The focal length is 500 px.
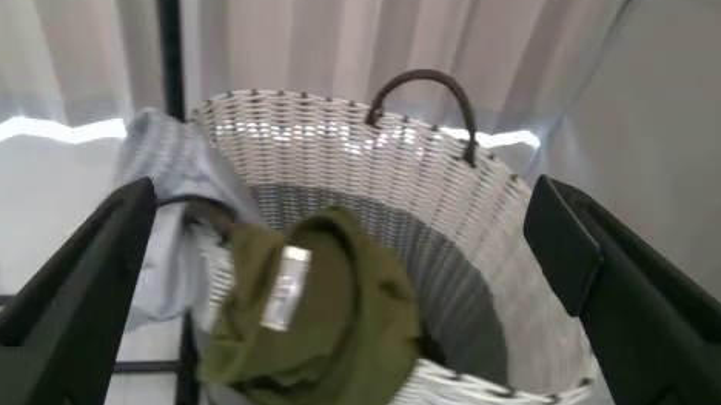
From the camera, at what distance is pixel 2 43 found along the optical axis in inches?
41.90

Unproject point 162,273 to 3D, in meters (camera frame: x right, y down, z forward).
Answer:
(-0.167, 0.060, 0.400)

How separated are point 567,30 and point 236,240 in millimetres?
1241

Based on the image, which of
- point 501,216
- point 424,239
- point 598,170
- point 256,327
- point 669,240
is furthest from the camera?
point 598,170

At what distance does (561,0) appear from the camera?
1.285 m

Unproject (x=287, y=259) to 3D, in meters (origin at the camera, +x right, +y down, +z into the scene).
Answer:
(-0.053, 0.041, 0.352)

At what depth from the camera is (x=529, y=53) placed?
135.5cm

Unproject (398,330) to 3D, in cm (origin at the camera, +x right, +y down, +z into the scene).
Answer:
(2.5, 9.0, 35.5)

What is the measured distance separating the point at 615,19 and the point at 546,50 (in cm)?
16.6

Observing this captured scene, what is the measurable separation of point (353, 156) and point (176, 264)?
33.6 cm

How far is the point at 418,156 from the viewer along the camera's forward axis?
25.38 inches

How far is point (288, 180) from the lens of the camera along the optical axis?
73.4 cm

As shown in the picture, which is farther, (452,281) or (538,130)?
(538,130)

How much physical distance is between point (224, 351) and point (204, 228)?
106 mm

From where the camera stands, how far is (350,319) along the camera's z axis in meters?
0.350

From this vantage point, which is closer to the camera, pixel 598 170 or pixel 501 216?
pixel 501 216

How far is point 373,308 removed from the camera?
34.7 centimetres

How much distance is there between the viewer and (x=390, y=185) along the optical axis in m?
0.690

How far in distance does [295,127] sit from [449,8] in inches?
27.76

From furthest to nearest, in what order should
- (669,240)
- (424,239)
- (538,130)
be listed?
(538,130)
(669,240)
(424,239)

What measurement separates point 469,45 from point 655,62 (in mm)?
417

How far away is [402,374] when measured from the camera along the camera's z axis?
0.350 meters
